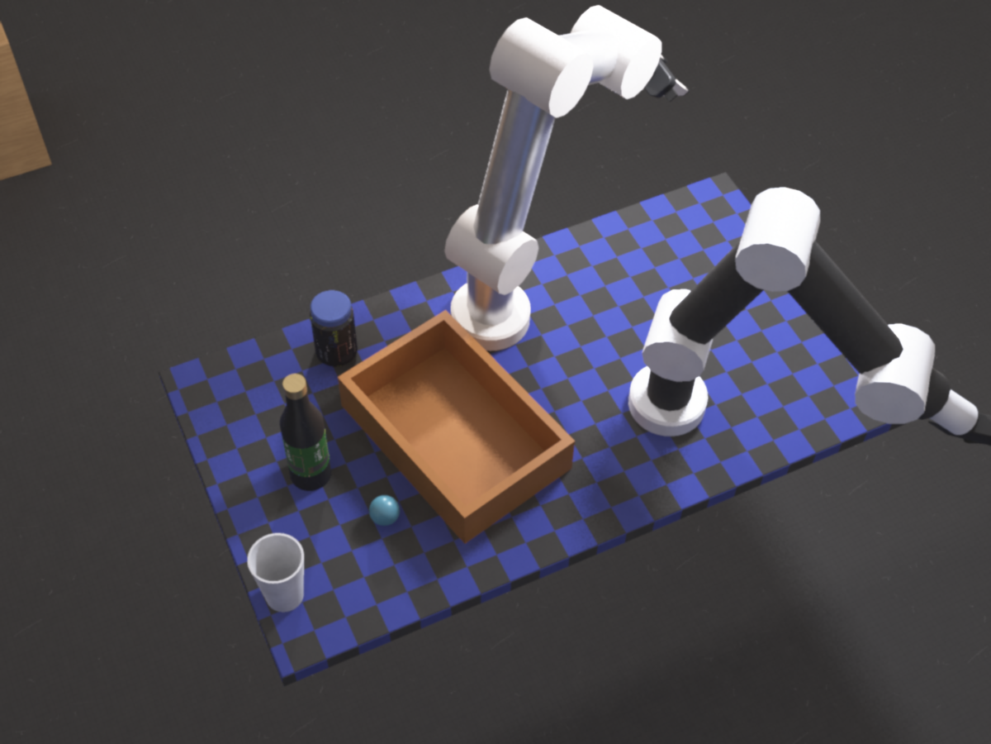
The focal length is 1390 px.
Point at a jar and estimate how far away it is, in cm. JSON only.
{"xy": [333, 328], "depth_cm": 205.4}
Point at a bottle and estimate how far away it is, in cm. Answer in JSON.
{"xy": [304, 437], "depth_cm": 189.4}
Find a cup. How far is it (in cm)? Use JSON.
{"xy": [277, 566], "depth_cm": 189.8}
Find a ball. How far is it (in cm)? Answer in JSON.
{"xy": [384, 510], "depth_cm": 194.6}
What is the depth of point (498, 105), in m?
3.376
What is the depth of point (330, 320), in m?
2.041
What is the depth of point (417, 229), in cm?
314.4
